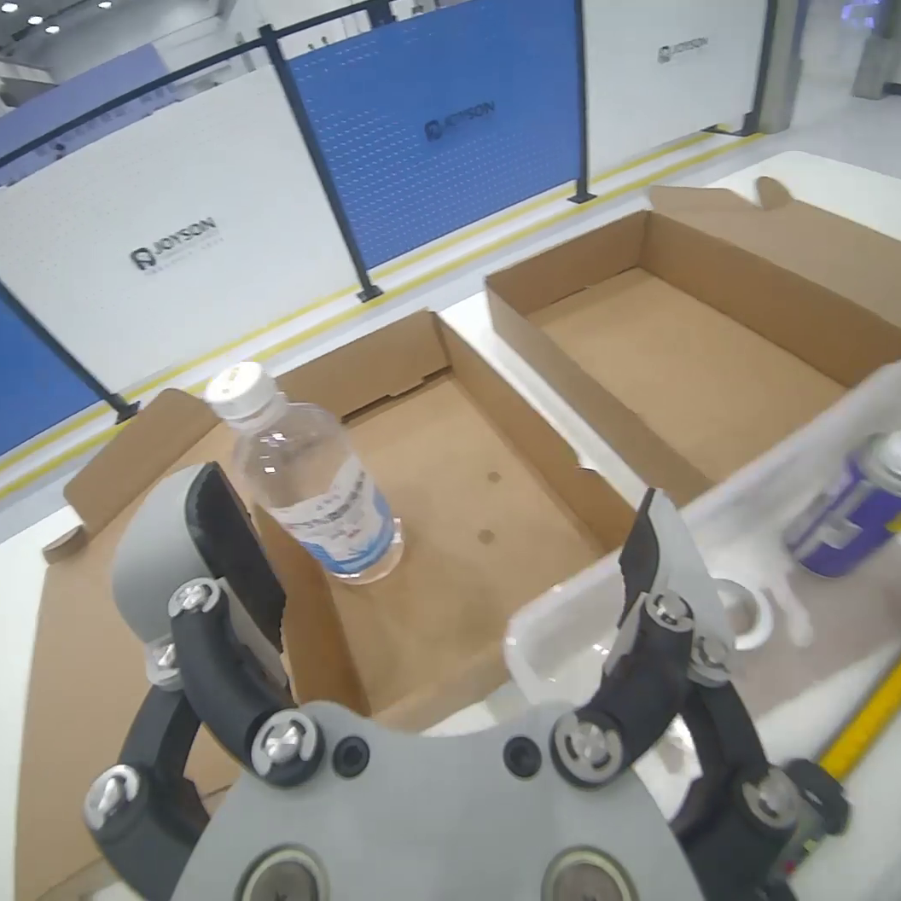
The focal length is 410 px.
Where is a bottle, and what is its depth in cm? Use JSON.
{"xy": [315, 503], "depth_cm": 23.3}
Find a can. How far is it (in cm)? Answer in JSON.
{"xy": [862, 503], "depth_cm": 19.6}
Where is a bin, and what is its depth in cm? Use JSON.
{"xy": [793, 462], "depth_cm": 21.0}
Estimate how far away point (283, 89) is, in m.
1.616
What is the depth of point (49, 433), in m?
2.109
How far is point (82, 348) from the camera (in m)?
1.924
